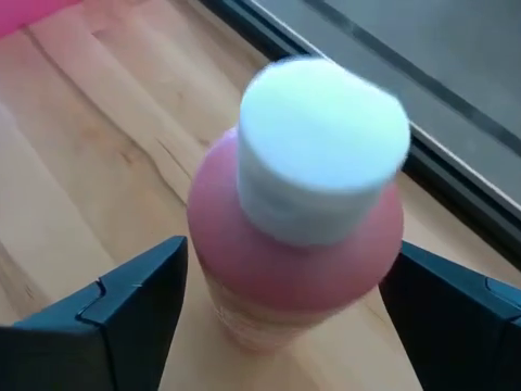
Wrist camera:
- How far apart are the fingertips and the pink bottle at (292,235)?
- 5 centimetres
